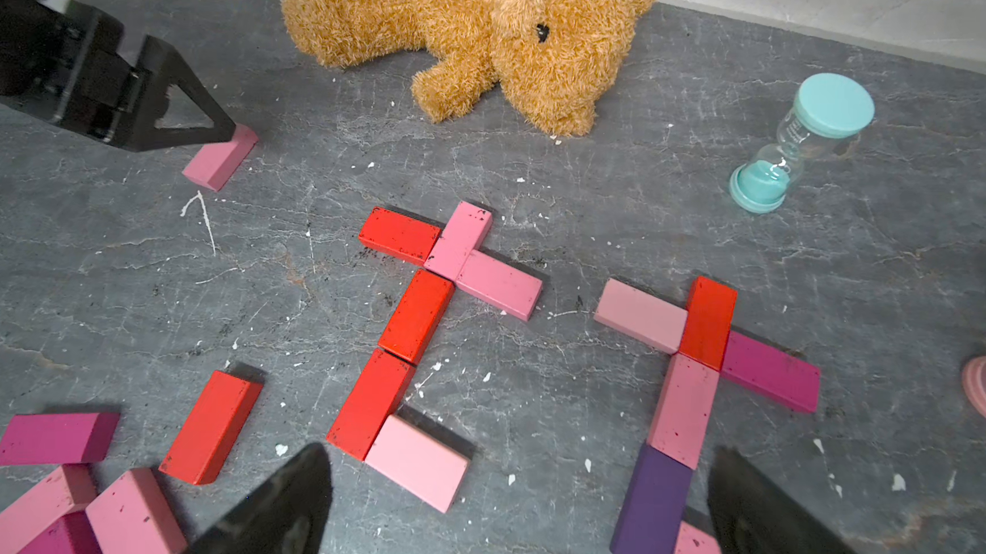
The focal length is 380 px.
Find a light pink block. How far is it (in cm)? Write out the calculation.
Location: (417, 463)
Endpoints: (376, 438), (457, 487)
Apparent span = sqrt((457 - 376)^2 + (487 - 438)^2) = 95 px
Physical span: about 5.9 cm
Depth = focal length * physical span / apparent span = 380 * 5.9 / 95 = 23.6 cm
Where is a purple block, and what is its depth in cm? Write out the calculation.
Location: (648, 524)
Endpoints: (623, 505), (680, 523)
Apparent span = sqrt((680 - 623)^2 + (523 - 505)^2) = 60 px
Physical span: about 3.4 cm
Depth = focal length * physical span / apparent span = 380 * 3.4 / 60 = 21.5 cm
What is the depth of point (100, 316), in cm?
29.7
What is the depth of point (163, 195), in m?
0.339
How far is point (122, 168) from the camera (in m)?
0.353
